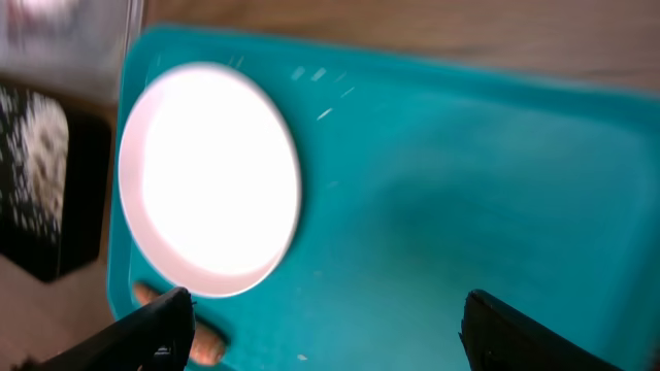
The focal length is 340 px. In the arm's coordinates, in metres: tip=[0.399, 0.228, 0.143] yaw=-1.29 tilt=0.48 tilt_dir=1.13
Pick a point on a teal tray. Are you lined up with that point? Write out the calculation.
Teal tray: at (482, 171)
Where the gripper would land: (404, 212)
Gap right in the picture ≈ 0.047 m
Gap up in the picture ≈ 0.029 m
Picture right, in the arm's axes = (cos(yaw), sin(yaw)) = (cos(-1.29), sin(-1.29)) = (0.277, -0.961)
Picture up, in the arm's axes = (-sin(yaw), cos(yaw)) = (0.961, 0.277)
Move = gap right × picture right + gap up × picture up = 0.047 × (0.277, -0.961) + 0.029 × (0.961, 0.277) = (0.041, -0.037) m
Target = tip + move = (0.399, 0.228) + (0.041, -0.037) = (0.440, 0.191) m
Distance to move = √(0.041² + (-0.037)²) = 0.055 m
Lined up (within 0.02 m)? 0.055 ≥ 0.02, so no
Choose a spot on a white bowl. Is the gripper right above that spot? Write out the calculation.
White bowl: at (209, 170)
Where the gripper would land: (404, 212)
Gap right in the picture ≈ -0.162 m
Gap up in the picture ≈ 0.023 m
Picture right, in the arm's axes = (cos(yaw), sin(yaw)) = (cos(-1.29), sin(-1.29)) = (0.277, -0.961)
Picture up, in the arm's axes = (-sin(yaw), cos(yaw)) = (0.961, 0.277)
Move = gap right × picture right + gap up × picture up = -0.162 × (0.277, -0.961) + 0.023 × (0.961, 0.277) = (-0.023, 0.162) m
Target = tip + move = (0.399, 0.228) + (-0.023, 0.162) = (0.376, 0.390) m
Distance to move = √((-0.023)² + 0.162²) = 0.164 m
Lined up (within 0.02 m)? 0.164 ≥ 0.02, so no
